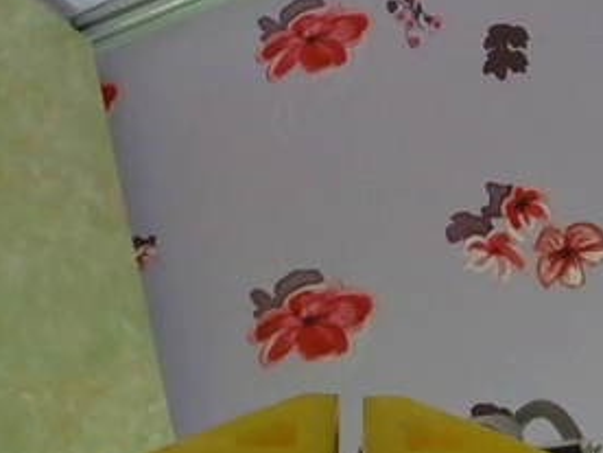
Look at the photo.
Next, the distance between pixel 298,307 and pixel 184,217.
[A] 31.5 centimetres [B] 14.8 centimetres [C] 3.3 centimetres [D] 6.9 centimetres
[B]
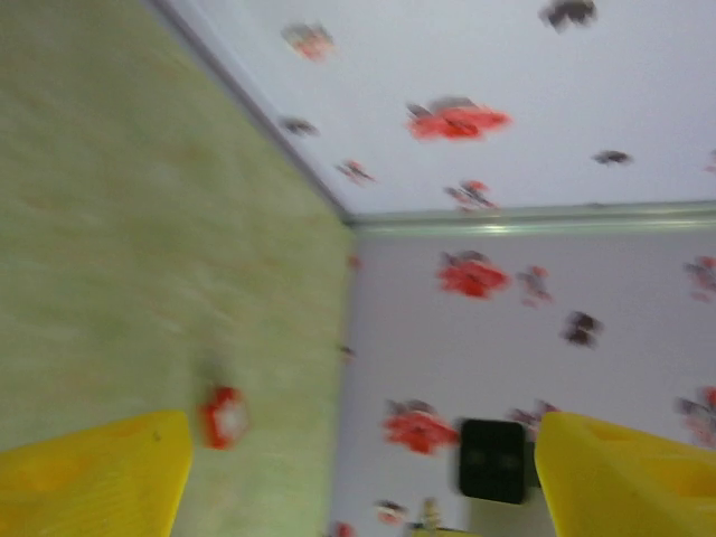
Next, the distance between pixel 444,196 and pixel 413,441.
[A] 68.7 centimetres [B] 41.4 centimetres
[B]
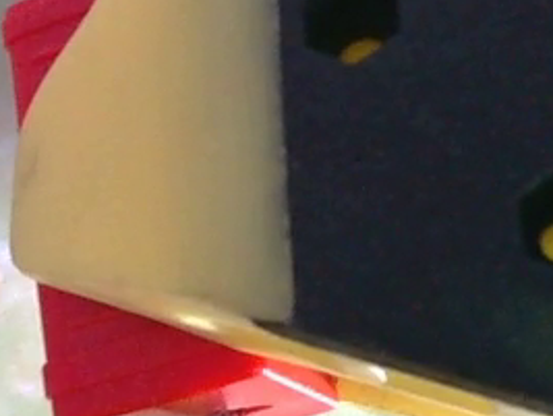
Next, the distance between pixel 23,265 and pixel 253,253.
[A] 3.2 centimetres [B] 6.9 centimetres
[A]
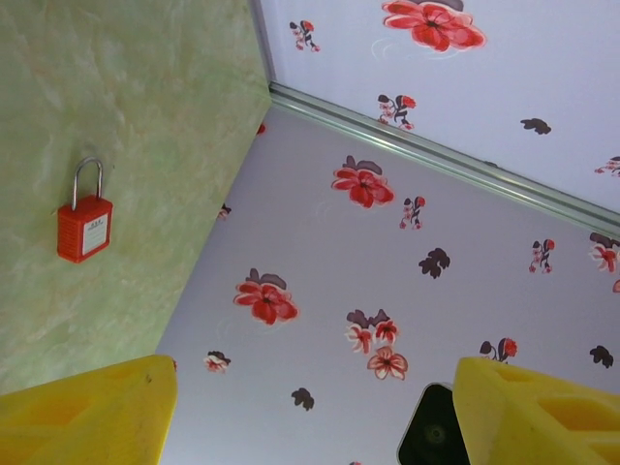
Next, the distance between pixel 349,247 and pixel 604,335.
[A] 92.7 centimetres [B] 47.6 centimetres
[B]
